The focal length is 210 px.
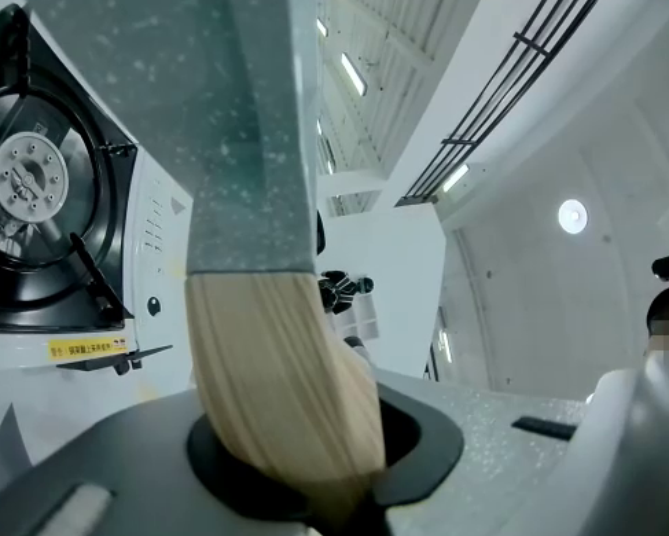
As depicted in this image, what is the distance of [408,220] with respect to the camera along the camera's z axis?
358.6 cm

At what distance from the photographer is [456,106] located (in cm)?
147.9

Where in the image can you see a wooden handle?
(279, 384)

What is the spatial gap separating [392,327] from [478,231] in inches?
152.02

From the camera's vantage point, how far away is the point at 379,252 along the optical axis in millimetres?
3365

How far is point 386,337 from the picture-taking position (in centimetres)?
308.1

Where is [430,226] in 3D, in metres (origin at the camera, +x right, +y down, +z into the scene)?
(1.784, -0.770, 3.642)

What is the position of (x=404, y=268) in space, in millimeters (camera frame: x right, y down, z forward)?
(1164, 13, 3377)

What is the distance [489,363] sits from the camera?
15.803 ft

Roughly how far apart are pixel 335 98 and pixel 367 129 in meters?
1.531

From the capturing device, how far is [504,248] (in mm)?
4101

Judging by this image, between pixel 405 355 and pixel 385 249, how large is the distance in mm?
1740

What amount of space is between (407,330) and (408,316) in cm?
22.0

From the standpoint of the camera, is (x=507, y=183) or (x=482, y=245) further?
(x=482, y=245)

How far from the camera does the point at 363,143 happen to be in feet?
10.749

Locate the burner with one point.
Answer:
(22, 177)

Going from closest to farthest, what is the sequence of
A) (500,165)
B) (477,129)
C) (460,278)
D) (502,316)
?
1. (477,129)
2. (500,165)
3. (502,316)
4. (460,278)

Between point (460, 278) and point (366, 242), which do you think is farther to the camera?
point (460, 278)

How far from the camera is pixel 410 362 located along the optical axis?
308.4 cm
